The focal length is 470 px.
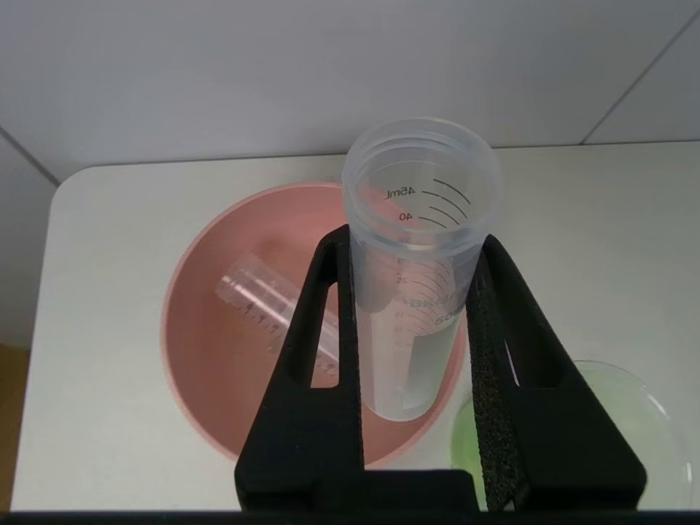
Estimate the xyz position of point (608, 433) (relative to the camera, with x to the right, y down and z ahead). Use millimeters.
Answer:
(38, 25, 68)

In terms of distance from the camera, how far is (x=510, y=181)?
0.36 meters

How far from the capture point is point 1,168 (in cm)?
32.3

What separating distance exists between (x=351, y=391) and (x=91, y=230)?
1.017 ft

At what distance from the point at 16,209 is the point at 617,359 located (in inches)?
18.54

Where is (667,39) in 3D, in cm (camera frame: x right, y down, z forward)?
(18.6, -13.1, 26.4)

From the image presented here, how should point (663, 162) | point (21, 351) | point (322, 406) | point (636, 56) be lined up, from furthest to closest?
point (21, 351) → point (663, 162) → point (636, 56) → point (322, 406)

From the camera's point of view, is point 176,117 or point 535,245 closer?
point 176,117

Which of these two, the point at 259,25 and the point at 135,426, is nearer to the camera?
the point at 259,25

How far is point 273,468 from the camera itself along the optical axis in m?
0.07

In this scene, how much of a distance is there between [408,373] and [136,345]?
0.24 meters

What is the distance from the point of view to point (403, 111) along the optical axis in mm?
309

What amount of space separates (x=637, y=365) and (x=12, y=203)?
0.48 m

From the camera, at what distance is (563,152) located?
0.37 m

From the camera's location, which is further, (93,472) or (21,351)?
(21,351)

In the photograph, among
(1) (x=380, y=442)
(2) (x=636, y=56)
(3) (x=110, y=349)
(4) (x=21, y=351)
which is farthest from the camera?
(4) (x=21, y=351)

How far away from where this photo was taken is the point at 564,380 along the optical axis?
7.7 cm

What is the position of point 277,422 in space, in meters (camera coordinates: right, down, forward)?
(-0.011, 0.025, 0.075)

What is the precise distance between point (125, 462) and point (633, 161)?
425 mm

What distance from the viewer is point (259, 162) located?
1.145 feet

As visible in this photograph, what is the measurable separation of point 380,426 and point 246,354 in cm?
9.3

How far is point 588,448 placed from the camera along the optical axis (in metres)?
0.07

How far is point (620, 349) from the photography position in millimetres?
323
